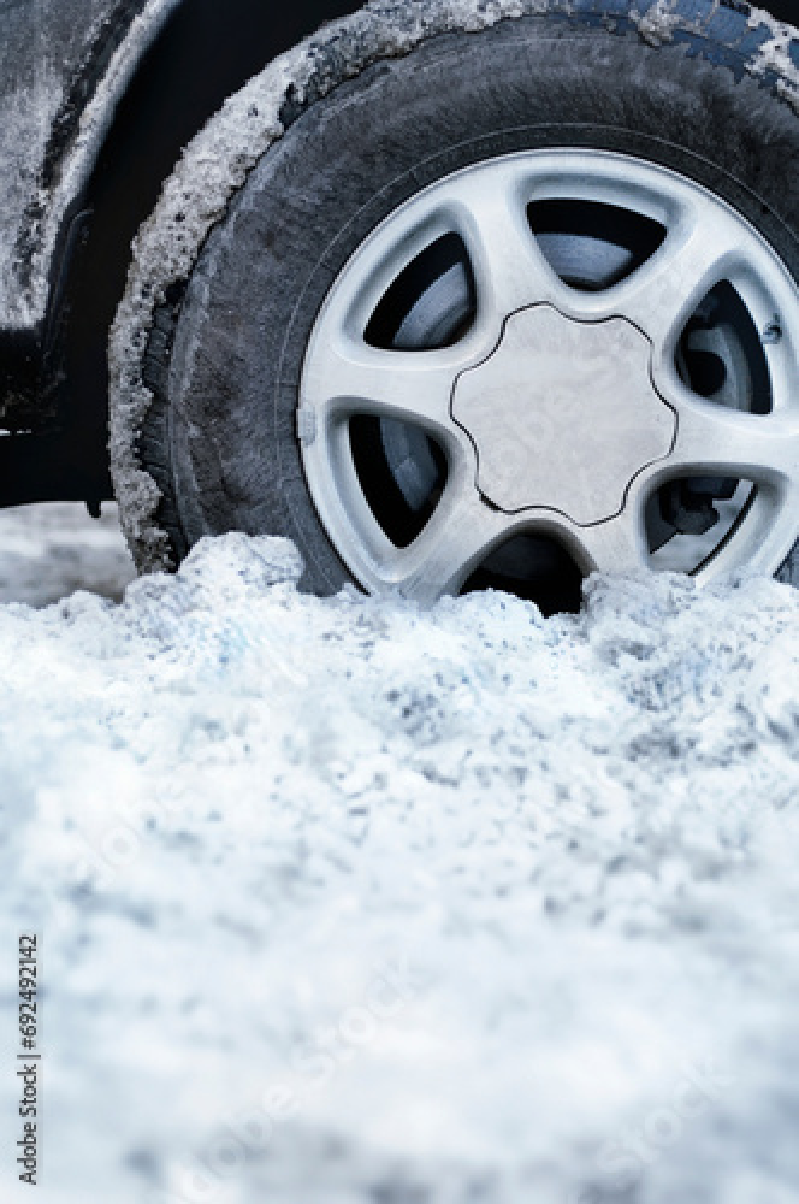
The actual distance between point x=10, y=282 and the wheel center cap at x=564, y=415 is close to 0.48m.
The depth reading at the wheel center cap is 1.63m.
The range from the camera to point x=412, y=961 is 1.25m.
